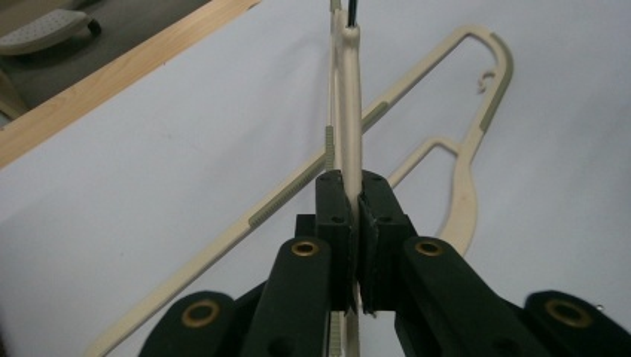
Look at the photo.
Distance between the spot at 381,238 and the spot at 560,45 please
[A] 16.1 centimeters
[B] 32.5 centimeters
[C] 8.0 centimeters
B
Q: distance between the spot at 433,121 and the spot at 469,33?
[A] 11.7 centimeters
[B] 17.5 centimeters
A
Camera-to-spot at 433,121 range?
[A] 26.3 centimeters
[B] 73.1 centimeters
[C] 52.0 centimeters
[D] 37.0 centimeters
A
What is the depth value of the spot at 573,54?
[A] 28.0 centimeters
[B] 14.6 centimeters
A
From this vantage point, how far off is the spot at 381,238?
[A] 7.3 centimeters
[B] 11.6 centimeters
A
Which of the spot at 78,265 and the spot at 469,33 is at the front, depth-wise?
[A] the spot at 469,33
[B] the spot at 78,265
B
